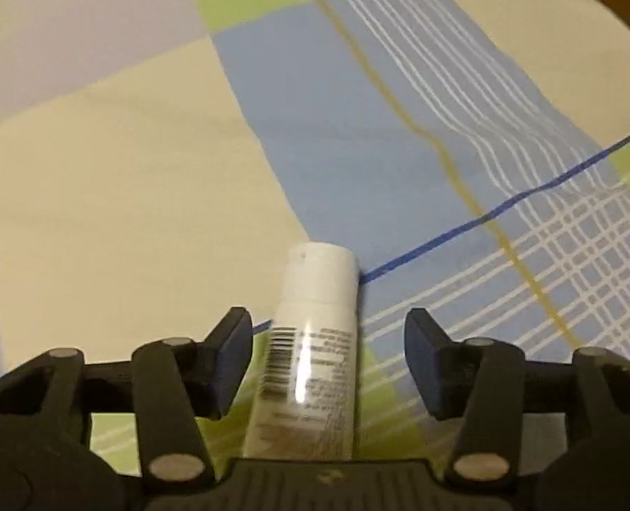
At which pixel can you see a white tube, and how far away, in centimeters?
[310, 341], 15.4 centimeters

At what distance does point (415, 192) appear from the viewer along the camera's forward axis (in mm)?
219

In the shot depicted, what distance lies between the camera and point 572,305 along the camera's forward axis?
0.190 meters

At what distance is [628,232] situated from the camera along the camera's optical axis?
0.202 meters

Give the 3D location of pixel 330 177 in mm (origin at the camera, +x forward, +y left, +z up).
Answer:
(226, -7, 34)

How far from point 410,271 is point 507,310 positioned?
42mm

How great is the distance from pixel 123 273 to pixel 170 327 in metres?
0.034

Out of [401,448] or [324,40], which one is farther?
[324,40]

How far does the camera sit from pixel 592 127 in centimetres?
22.9

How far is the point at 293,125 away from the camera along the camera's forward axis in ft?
0.786

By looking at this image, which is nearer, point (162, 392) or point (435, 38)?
point (162, 392)

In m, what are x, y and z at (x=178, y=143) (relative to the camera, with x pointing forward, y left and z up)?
(0.240, 0.066, 0.053)

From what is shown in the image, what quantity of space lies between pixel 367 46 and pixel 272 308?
0.499 feet

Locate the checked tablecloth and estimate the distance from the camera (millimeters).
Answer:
(132, 181), 231 millimeters

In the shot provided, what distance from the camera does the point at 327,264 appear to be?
170mm

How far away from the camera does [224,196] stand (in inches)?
8.83

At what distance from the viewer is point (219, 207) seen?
8.74 inches

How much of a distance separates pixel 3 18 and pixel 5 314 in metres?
0.240
